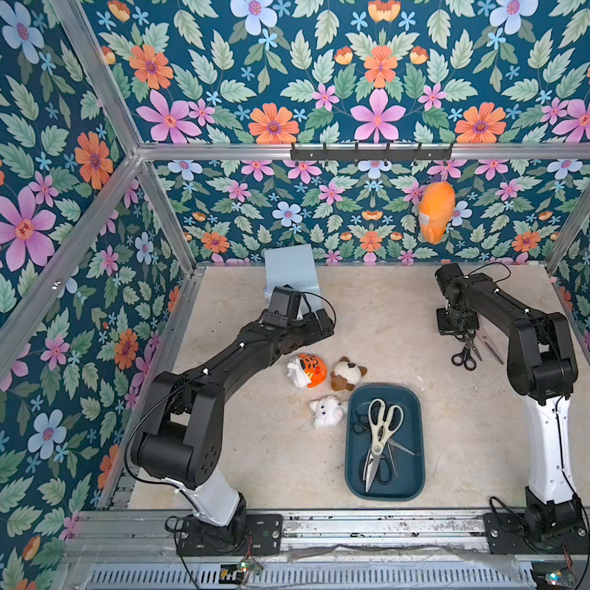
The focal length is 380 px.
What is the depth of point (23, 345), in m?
0.611
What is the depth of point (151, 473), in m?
0.485
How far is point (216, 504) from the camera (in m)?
0.597
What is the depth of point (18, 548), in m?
0.647
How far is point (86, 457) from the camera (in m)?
0.806
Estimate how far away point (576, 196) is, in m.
1.074
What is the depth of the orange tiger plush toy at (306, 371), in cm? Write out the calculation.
Real size: about 9.9 cm
Edge pixels: (286, 371), (327, 371)
Size in the image = 327 - 286 = 41 px
Depth = focal length * real size / size in the image = 380 * 9.9 / 41 = 91.8 cm
